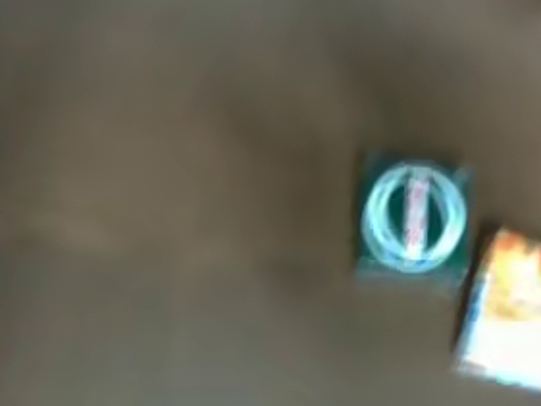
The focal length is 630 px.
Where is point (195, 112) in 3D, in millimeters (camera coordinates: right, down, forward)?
(-43, -54, 393)

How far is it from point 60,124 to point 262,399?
199mm

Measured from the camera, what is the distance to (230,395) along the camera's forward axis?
0.340m

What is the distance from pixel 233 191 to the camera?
0.376 meters

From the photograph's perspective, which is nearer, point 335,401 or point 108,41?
point 335,401

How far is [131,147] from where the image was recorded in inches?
15.24

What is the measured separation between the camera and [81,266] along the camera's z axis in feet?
1.200

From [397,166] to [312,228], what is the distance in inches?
2.41

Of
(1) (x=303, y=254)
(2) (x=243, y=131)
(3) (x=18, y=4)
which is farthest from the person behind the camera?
(3) (x=18, y=4)

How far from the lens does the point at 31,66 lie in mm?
405

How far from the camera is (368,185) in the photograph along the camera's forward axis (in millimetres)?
357

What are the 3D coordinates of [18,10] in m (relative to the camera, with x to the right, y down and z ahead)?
(-0.150, -0.116, 0.418)

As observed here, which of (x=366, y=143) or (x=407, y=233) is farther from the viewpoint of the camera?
(x=366, y=143)

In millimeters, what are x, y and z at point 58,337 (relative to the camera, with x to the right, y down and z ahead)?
(-111, 73, 354)

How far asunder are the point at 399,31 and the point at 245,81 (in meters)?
0.106

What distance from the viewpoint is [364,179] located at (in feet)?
1.215

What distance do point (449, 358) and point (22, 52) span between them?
12.26 inches

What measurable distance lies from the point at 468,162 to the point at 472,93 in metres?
0.048

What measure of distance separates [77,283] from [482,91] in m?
0.269

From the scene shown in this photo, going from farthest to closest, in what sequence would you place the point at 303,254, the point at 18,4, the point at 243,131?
the point at 18,4 > the point at 243,131 > the point at 303,254

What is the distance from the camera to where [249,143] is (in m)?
0.386

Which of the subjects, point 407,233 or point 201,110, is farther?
point 201,110

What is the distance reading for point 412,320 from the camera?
34.9cm
